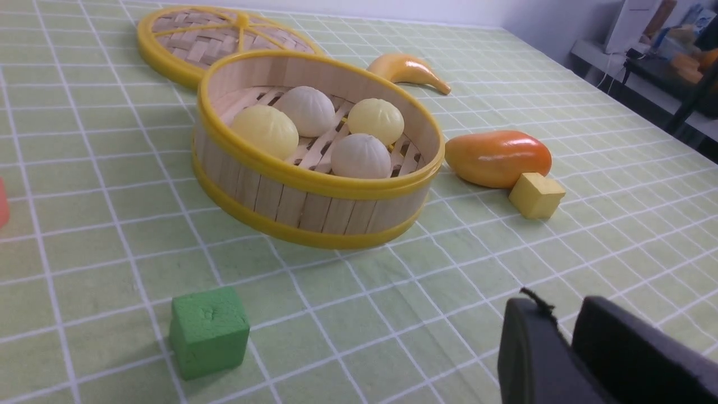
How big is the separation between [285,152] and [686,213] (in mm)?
529

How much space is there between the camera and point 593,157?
0.693 metres

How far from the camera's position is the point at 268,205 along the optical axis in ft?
1.243

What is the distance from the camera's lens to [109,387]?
0.268 metres

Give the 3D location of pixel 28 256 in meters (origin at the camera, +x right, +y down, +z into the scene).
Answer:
(-0.207, 0.030, 0.315)

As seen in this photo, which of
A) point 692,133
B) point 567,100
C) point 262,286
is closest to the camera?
point 262,286

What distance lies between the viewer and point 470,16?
1.023 metres

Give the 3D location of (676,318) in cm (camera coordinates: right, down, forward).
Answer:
(28.4, 10.0, 46.0)

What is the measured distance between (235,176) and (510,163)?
28.6 centimetres

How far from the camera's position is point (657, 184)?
68.5 centimetres

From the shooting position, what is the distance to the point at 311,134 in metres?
0.465

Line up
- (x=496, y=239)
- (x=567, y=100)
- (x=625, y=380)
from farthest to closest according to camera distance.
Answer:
(x=567, y=100) > (x=496, y=239) > (x=625, y=380)

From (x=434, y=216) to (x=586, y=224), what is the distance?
18.7 cm

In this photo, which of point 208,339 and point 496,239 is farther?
point 496,239

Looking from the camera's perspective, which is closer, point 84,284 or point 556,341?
point 556,341

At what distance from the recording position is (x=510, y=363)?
105 mm

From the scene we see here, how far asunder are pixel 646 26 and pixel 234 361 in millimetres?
1398

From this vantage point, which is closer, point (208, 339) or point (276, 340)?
point (208, 339)

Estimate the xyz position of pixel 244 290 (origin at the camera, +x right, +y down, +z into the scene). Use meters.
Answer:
(-0.079, 0.056, 0.342)

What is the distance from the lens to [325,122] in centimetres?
46.6

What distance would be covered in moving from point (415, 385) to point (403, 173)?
0.647ft

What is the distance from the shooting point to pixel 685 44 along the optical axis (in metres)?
1.289

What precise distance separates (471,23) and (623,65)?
0.469 meters
